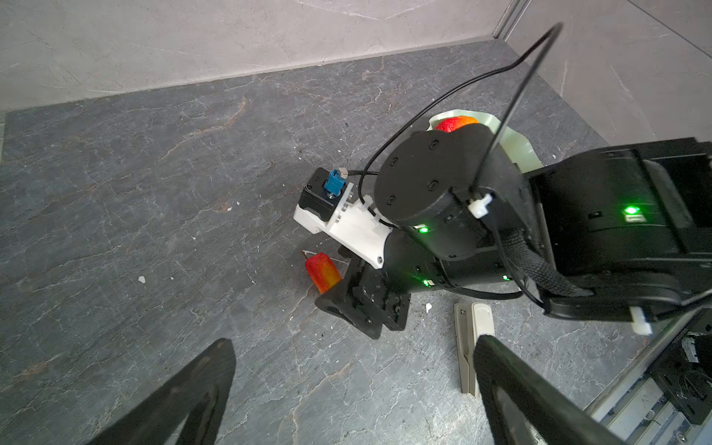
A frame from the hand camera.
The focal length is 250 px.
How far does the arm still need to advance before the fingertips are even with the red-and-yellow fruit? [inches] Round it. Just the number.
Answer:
8
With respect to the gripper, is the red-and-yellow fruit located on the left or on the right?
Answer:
left
